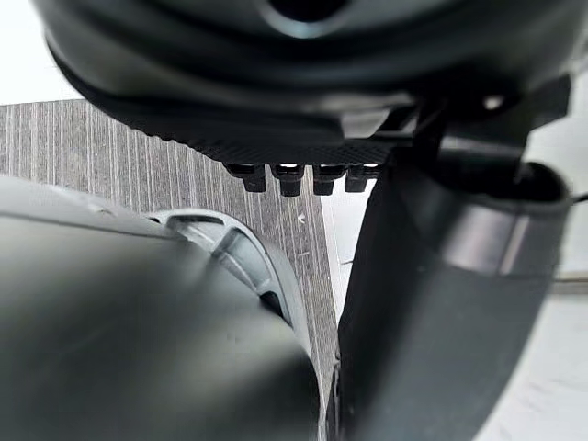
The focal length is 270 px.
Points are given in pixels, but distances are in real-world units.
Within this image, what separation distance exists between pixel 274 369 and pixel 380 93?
7.9 cm

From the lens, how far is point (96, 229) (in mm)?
88

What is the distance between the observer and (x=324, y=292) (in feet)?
1.869

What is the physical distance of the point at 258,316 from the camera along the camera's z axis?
10.5 cm

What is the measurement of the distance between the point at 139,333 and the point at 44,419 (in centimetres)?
2.5

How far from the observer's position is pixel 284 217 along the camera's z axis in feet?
1.888

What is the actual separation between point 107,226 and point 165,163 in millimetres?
531

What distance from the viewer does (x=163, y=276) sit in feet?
0.289

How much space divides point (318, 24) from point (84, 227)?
9.1 cm

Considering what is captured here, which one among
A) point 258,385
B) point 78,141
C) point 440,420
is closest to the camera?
point 440,420

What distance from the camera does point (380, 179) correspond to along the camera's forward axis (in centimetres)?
6.1

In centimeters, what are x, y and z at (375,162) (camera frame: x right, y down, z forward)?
(1.9, -2.0, 7.7)

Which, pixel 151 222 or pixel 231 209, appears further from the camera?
pixel 231 209

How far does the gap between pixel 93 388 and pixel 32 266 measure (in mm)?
35

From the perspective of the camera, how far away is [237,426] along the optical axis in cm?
6.4

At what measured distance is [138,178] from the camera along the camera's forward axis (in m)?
0.545

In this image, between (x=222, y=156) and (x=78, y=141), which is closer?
(x=222, y=156)

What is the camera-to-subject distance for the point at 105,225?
9.3 centimetres

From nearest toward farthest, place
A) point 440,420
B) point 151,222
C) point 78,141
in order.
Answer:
point 440,420, point 151,222, point 78,141

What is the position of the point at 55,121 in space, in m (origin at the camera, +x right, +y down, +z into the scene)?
(-0.497, -0.223, 0.534)

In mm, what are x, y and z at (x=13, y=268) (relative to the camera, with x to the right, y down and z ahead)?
(-65, 8, 59)

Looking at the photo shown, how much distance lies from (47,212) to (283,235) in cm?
48.5
